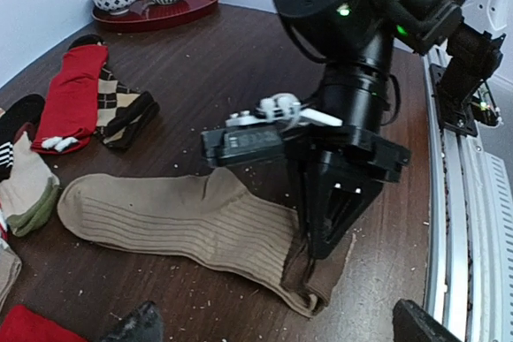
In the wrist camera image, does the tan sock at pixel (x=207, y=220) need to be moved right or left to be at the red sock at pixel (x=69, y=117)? left
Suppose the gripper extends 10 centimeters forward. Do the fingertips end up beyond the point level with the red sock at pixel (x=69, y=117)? nope
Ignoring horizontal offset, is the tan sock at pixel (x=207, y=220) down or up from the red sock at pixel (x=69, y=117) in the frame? down
